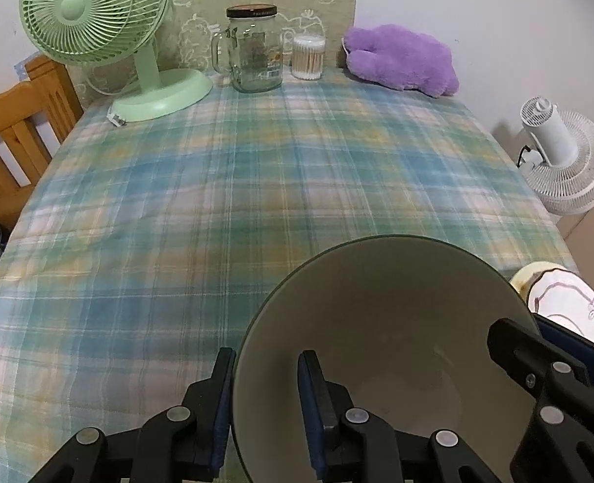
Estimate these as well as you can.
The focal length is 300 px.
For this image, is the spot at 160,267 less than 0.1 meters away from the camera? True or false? False
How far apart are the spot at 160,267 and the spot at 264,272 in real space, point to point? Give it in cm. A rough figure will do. 9
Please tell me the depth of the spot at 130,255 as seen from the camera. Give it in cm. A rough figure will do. 23
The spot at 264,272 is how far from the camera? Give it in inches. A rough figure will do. 9
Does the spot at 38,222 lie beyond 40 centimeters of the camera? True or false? False
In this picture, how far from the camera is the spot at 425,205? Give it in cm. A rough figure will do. 29
